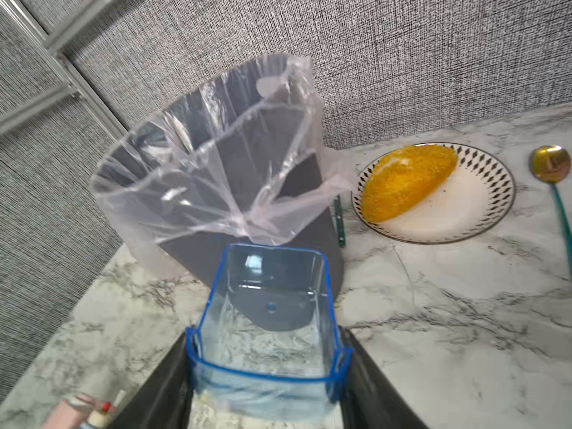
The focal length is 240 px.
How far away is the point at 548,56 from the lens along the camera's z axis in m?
0.428

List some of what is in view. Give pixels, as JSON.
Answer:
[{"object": "clear tray", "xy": [267, 326]}]

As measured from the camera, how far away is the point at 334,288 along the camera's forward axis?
0.352 metres

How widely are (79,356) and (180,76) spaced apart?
0.660 meters

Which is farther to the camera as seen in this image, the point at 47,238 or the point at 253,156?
the point at 47,238

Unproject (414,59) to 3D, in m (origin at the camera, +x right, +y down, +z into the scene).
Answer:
(0.245, -0.278, 0.474)

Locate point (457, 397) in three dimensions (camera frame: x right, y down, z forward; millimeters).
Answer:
(167, 168, 256)

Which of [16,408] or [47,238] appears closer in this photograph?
[16,408]

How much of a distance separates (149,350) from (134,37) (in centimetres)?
68.6

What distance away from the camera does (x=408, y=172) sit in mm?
362

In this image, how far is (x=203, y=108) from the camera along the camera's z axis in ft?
1.087

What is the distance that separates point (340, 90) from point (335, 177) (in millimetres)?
387

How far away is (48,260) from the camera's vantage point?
602mm

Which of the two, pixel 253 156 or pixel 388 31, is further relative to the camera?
pixel 388 31

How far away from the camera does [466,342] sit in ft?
0.921

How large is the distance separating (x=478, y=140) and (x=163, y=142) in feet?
1.729

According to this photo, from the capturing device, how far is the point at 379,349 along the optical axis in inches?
11.97

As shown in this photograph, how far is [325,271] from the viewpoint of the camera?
12.1 centimetres
